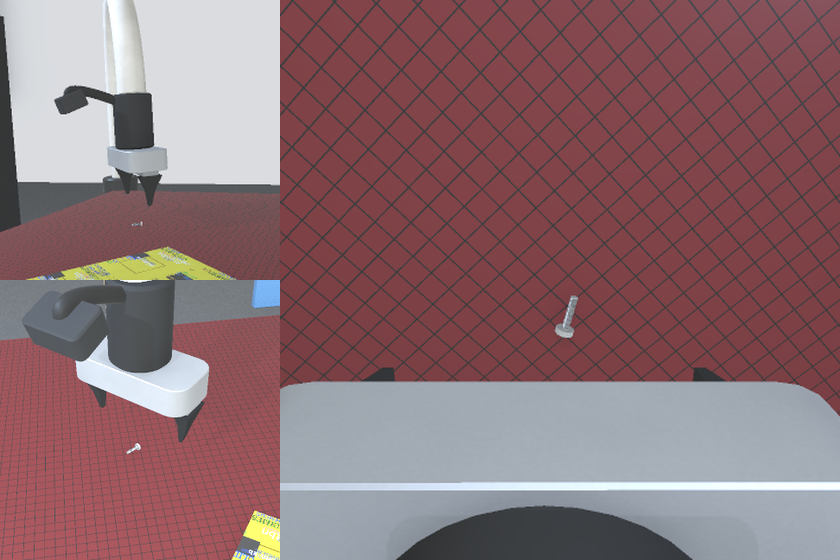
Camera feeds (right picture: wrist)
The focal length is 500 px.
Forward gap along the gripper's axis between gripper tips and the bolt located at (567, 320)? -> Around 39 mm to go.
